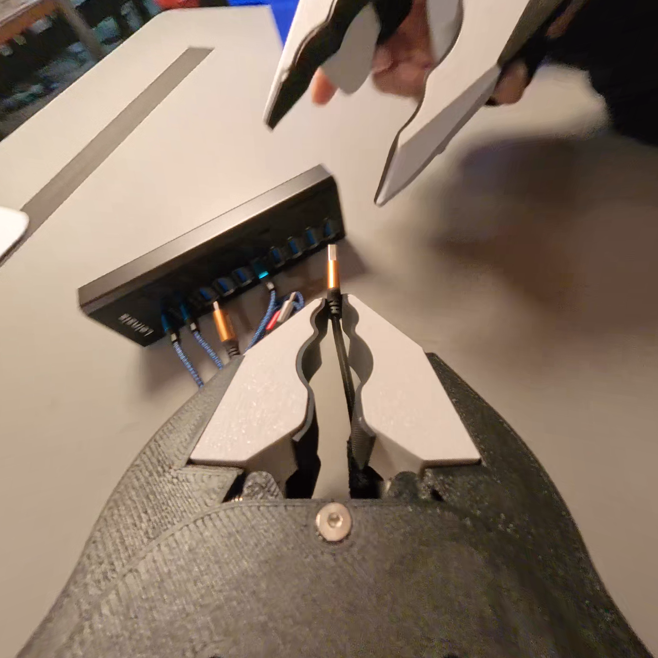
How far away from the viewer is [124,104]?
36.9 cm

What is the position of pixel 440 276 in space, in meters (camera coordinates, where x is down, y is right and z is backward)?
(-0.036, 0.075, -0.192)

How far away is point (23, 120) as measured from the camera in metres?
2.451

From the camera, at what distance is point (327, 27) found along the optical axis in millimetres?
127

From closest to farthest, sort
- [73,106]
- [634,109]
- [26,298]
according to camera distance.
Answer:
[634,109]
[26,298]
[73,106]

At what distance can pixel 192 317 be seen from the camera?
0.602ft

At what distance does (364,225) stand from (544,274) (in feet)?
0.413

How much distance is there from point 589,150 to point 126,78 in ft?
1.833

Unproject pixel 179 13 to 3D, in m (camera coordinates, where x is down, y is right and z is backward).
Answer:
(-0.529, -0.249, -0.484)

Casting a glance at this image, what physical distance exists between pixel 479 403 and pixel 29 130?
592 millimetres

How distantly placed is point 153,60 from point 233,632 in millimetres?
620

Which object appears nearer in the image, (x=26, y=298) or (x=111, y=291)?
(x=111, y=291)

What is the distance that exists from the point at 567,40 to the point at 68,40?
1993 millimetres

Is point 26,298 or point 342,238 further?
point 26,298

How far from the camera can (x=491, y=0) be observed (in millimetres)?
106

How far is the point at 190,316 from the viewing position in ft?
0.602

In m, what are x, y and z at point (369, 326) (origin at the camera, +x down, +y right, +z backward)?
(-0.001, 0.016, -0.108)

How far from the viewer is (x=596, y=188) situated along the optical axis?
0.664 feet

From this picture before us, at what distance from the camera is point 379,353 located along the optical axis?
95 millimetres

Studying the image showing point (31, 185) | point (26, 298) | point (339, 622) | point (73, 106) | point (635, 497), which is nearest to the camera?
point (339, 622)

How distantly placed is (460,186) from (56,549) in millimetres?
347

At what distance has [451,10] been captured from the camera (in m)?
0.139

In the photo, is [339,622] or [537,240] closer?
[339,622]
